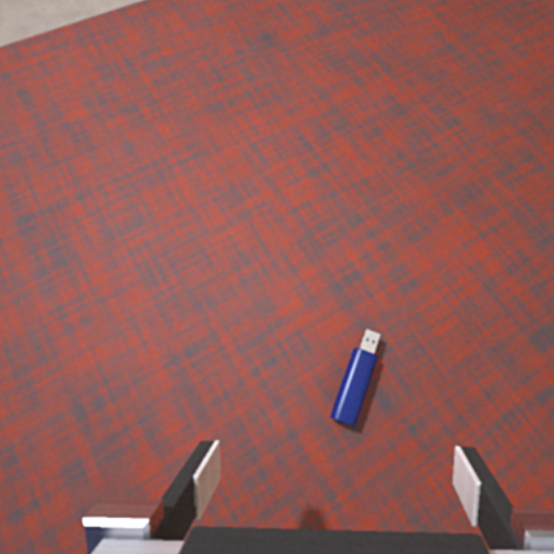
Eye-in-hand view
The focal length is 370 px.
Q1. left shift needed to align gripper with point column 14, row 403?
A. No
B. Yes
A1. B. Yes

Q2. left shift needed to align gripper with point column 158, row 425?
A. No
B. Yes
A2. B. Yes

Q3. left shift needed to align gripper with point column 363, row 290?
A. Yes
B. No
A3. B. No

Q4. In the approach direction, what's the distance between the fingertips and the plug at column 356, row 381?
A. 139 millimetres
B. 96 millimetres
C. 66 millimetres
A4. C. 66 millimetres

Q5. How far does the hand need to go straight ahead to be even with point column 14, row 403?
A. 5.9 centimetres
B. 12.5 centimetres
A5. A. 5.9 centimetres

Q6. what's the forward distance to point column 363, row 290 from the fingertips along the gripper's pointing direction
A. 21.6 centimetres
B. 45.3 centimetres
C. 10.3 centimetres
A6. C. 10.3 centimetres

